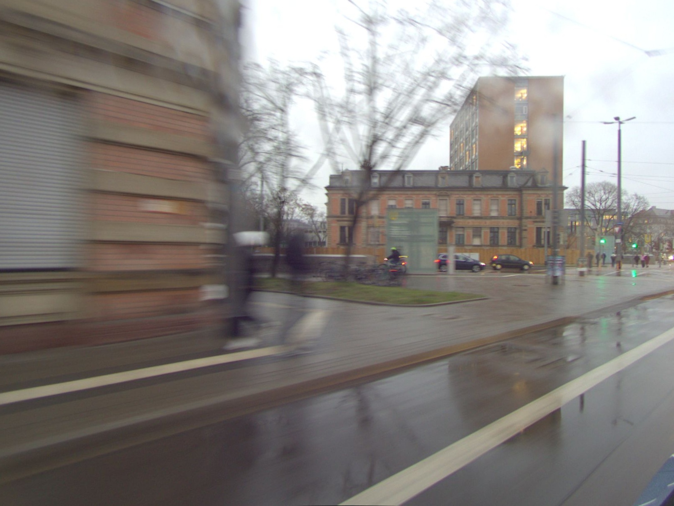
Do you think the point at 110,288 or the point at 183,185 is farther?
the point at 183,185

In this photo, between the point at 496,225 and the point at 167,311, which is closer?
the point at 167,311

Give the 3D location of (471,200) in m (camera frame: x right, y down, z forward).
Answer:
(20.51, -7.73, 62.77)

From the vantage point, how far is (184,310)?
6.65 metres

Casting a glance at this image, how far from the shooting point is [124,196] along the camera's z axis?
6082 mm

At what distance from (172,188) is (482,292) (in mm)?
11748

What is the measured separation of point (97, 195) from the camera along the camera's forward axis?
587 centimetres

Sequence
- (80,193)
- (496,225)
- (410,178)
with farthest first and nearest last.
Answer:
(410,178)
(496,225)
(80,193)

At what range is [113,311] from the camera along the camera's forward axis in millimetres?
6009

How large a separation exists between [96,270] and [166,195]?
1417 millimetres

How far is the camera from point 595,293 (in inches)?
570

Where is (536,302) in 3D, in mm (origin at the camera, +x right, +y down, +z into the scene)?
(5809, 1385, 11982)

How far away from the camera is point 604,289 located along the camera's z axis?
632 inches

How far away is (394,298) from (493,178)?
189 ft

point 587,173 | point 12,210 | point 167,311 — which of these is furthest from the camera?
point 587,173

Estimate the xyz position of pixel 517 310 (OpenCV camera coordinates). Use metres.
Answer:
(4.53, 1.37, 10.31)

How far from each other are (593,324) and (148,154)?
9160 mm

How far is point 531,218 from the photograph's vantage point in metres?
61.2

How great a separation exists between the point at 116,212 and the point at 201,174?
4.64 feet

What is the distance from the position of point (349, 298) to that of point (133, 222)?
723 centimetres

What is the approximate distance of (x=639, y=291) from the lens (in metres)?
15.4

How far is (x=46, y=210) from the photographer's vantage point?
573cm

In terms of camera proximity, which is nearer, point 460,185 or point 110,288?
point 110,288
